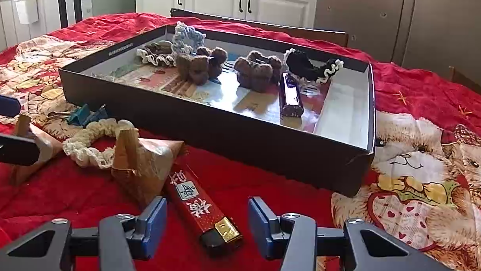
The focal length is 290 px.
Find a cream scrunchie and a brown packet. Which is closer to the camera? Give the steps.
Cream scrunchie: at (76, 147), depth ≈ 21.4 cm
Brown packet: at (141, 165), depth ≈ 17.6 cm
Compare the depths: 17.6 < 21.4
Answer: brown packet
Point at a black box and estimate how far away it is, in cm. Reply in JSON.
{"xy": [333, 156], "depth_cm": 18.7}
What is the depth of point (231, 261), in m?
0.156
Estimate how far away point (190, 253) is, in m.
0.160
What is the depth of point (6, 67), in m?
0.411
